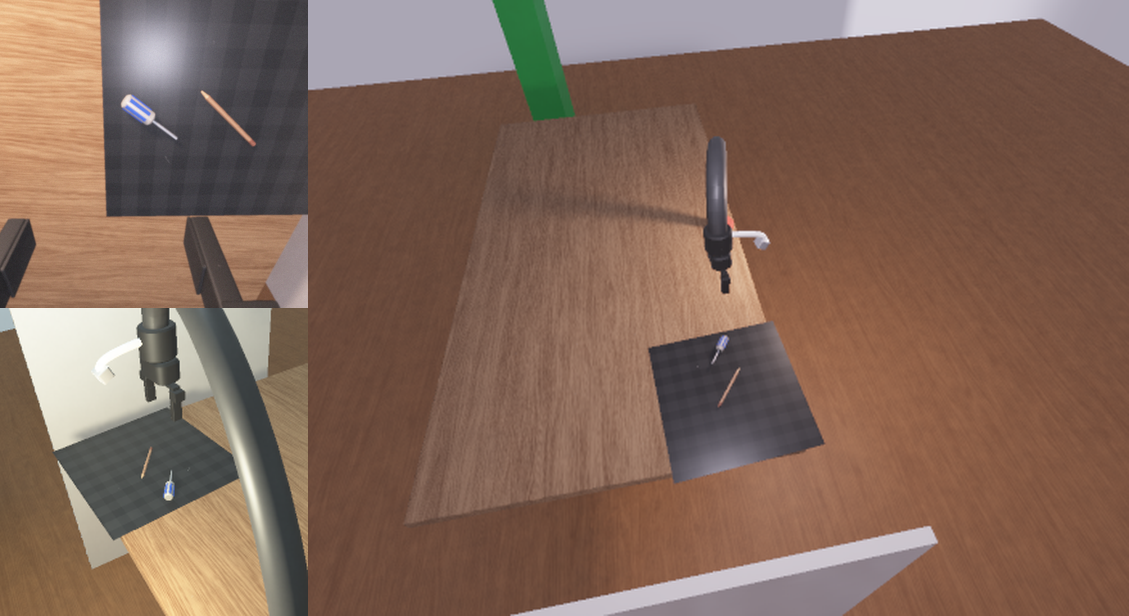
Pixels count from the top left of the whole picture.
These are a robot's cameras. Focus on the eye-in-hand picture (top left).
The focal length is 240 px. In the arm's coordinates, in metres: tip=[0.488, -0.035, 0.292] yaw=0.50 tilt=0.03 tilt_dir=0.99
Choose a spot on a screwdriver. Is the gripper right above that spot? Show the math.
Screwdriver: at (142, 112)
Spot straight below the gripper: (116, 101)
Error right in the image ≈ 0.035 m
Error up in the image ≈ -0.009 m
Image right, in the arm's axes = (cos(yaw), sin(yaw)) = (cos(0.50), sin(0.50)) = (0.878, 0.479)
Image up, in the arm's axes = (-sin(yaw), cos(yaw)) = (-0.479, 0.878)
Move = error right × image right + error up × image up = 0.035 × (0.878, 0.479) + (-0.009) × (-0.479, 0.878) = (0.035, 0.009) m
Goal = tip + move = (0.488, -0.035) + (0.035, 0.009) = (0.523, -0.026) m
Length of the move = √(0.035² + 0.009²) = 0.036 m
Lined up (within 0.02 m)? 0.036 ≥ 0.02, so no
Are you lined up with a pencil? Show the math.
Pencil: at (228, 118)
Spot straight below the gripper: (116, 101)
Error right in the image ≈ 0.164 m
Error up in the image ≈ -0.025 m
Image right, in the arm's axes = (cos(yaw), sin(yaw)) = (cos(0.50), sin(0.50)) = (0.878, 0.479)
Image up, in the arm's axes = (-sin(yaw), cos(yaw)) = (-0.479, 0.878)
Move = error right × image right + error up × image up = 0.164 × (0.878, 0.479) + (-0.025) × (-0.479, 0.878) = (0.156, 0.057) m
Goal = tip + move = (0.488, -0.035) + (0.156, 0.057) = (0.644, 0.022) m
Length of the move = √(0.156² + 0.057²) = 0.166 m
Lined up (within 0.02 m)? 0.166 ≥ 0.02, so no
